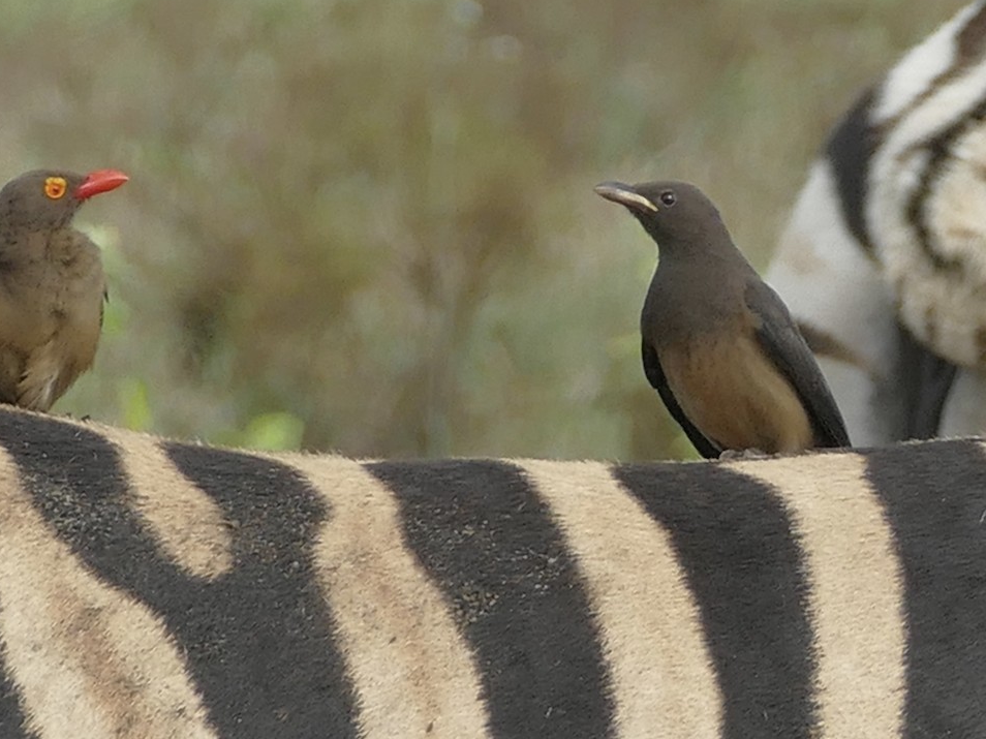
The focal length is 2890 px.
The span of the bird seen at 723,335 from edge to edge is 0.08 metres.
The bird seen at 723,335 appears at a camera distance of 1.50 metres.
